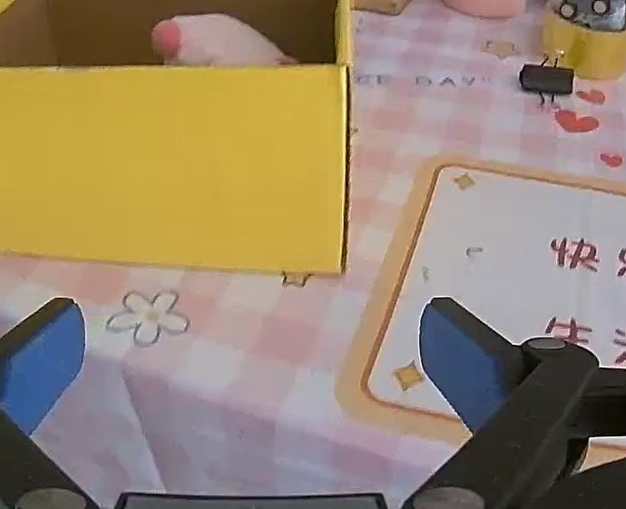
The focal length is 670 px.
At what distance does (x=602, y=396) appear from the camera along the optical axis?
8.9 centimetres

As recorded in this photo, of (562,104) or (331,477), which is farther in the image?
(562,104)

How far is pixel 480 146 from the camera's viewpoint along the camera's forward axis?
43.9cm

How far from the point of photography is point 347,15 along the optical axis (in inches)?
12.32

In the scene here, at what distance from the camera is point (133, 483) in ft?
1.25

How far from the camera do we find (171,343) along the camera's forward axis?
31.4 centimetres

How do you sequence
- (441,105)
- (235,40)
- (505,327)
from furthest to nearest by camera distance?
1. (441,105)
2. (235,40)
3. (505,327)

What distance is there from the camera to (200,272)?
34.9cm

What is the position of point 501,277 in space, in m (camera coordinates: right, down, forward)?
(0.098, 0.014, 0.345)

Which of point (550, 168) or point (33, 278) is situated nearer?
point (33, 278)

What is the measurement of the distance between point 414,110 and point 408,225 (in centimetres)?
12.8

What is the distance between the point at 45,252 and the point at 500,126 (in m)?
0.31

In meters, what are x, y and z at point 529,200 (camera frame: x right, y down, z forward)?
(0.131, -0.030, 0.394)

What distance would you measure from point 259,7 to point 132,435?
0.30 meters

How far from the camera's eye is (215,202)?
1.050 ft

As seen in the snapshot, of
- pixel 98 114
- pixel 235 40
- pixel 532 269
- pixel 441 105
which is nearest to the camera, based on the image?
pixel 98 114

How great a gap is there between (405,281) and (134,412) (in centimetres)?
15.0

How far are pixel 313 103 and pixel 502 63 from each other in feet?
1.01

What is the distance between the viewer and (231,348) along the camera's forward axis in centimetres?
31.3

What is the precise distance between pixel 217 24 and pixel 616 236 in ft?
0.90

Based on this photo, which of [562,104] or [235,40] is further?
[562,104]

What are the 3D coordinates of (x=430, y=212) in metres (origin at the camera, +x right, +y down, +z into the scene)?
(0.068, -0.023, 0.387)

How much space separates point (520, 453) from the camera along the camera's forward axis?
0.07 meters
